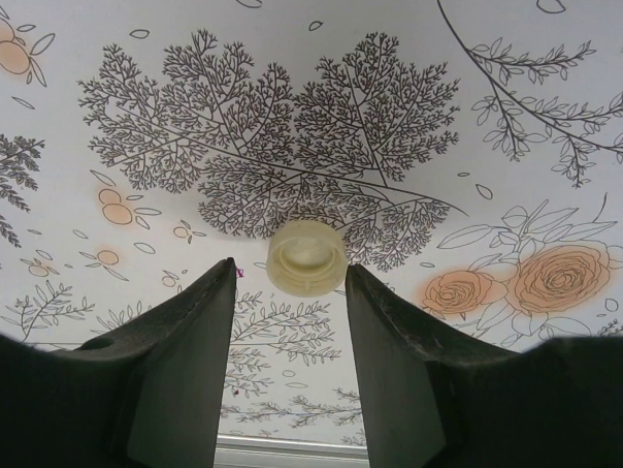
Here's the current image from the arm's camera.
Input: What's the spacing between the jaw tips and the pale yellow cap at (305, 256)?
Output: 9 mm
